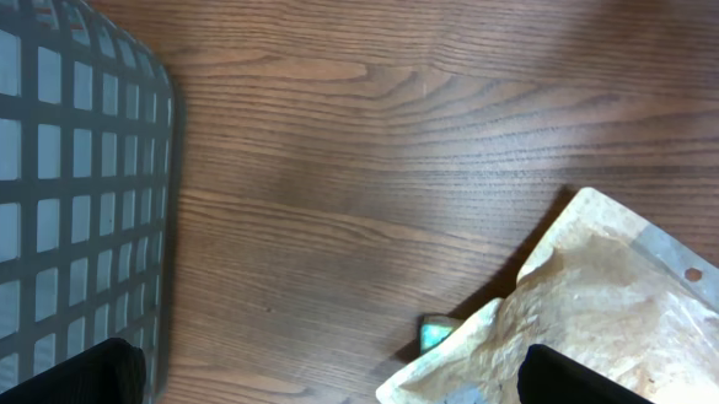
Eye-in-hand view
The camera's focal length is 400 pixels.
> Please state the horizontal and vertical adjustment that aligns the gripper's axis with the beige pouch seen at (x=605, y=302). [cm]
16.7 cm right / 7.5 cm down
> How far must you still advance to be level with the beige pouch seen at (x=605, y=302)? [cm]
About 12.1 cm
